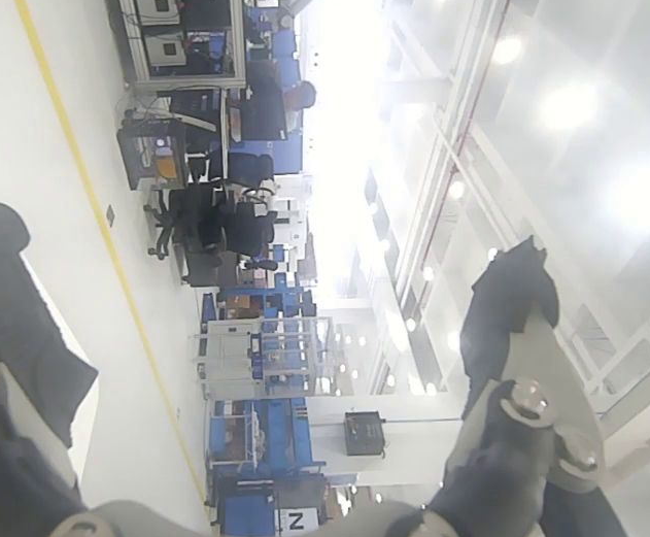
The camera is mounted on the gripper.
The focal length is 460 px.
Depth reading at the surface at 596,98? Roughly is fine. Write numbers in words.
four hundred sixty-six centimetres
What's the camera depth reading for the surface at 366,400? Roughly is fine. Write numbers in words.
six hundred sixty-six centimetres
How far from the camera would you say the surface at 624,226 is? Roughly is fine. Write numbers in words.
four hundred sixty-eight centimetres
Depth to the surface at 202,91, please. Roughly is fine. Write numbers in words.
three hundred thirty-six centimetres
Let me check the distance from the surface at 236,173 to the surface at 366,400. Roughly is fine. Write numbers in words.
three hundred ninety-six centimetres
